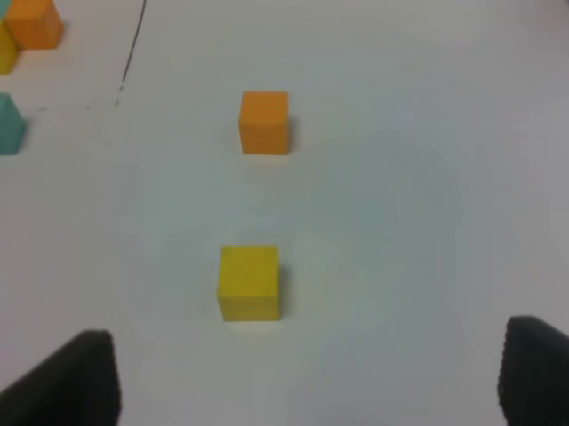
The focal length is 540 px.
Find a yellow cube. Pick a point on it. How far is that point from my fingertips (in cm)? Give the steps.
Where the fingertips would meet: at (297, 348), depth: about 12.0 cm
Yellow cube: at (250, 281), depth: about 35.2 cm
Forward = object depth - fingertip depth = 35.2 - 12.0 = 23.2 cm
Right of the fingertips: about -2.6 cm
Down from the fingertips: about 1.4 cm
Straight-line distance = sqrt(forward^2 + right^2 + down^2) = sqrt(23.2^2 + (-2.6)^2 + 1.4^2) = 23.4 cm
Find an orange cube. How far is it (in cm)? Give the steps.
Pixel: (264, 122)
Edges: (264, 91), (264, 153)
Span in the image = 153 - 91 = 62 px
True span: about 5.1 cm
Distance from the camera = focal length * true span / span in the image = 540 * 5.1 / 62 = 44.4 cm
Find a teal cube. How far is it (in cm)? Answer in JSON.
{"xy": [8, 123], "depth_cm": 44.9}
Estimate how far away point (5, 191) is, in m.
0.436
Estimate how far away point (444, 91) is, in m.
0.525
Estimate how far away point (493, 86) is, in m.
0.532
